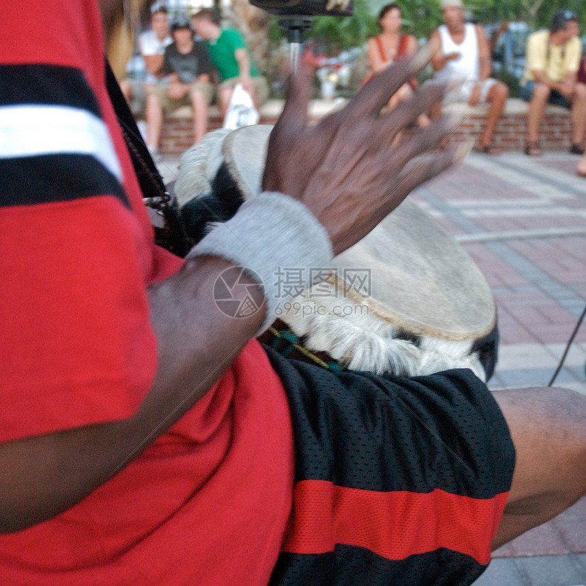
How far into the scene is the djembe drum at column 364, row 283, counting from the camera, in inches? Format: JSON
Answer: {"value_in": 31}
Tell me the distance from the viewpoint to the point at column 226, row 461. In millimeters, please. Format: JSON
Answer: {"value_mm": 616}
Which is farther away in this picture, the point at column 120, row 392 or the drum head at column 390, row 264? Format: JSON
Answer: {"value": "drum head at column 390, row 264"}
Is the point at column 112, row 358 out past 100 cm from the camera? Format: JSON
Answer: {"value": false}
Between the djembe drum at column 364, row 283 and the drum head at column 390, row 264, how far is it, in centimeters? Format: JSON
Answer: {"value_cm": 11}
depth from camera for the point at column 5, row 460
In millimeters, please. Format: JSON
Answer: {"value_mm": 522}
